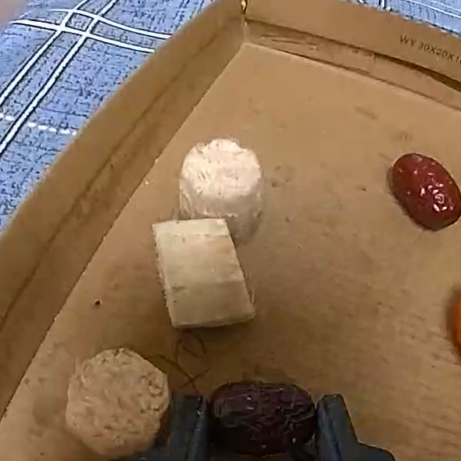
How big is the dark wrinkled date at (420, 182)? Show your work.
True size ≈ 3.1 cm
Edge pixels: (400, 156), (451, 223)
Size in the image = √((451 - 400)² + (223 - 156)²) = 84 px
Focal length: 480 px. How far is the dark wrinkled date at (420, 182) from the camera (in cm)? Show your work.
Distance from the camera = focal length · true size / size in the image = 480 · 3.1 / 84 = 17.7 cm
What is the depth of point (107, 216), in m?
0.157
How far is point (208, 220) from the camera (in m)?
0.127
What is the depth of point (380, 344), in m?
0.147
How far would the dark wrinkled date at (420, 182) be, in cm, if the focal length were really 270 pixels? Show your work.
Distance from the camera = focal length · true size / size in the image = 270 · 3.1 / 84 = 10.0 cm
